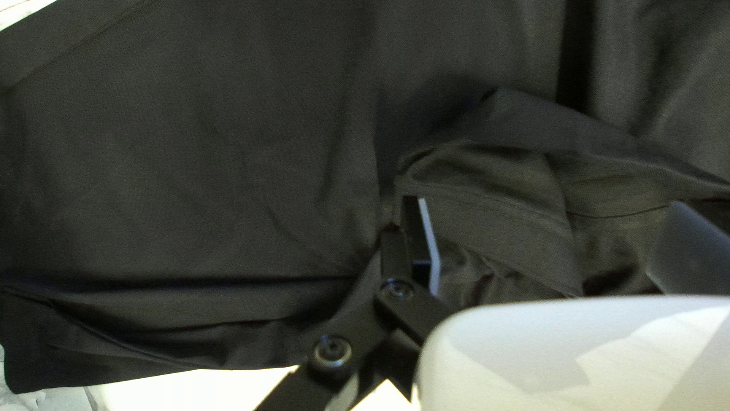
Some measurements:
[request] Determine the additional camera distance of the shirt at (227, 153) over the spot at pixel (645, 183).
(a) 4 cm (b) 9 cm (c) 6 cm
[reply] b
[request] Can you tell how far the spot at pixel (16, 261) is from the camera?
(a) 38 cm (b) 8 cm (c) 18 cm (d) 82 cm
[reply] a
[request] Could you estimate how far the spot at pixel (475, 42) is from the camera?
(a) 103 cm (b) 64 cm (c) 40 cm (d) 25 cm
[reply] d
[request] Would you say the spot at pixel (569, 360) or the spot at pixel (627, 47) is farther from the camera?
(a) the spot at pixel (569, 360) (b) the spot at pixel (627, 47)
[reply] b
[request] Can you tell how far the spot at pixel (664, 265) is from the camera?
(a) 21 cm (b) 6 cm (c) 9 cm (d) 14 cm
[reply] d
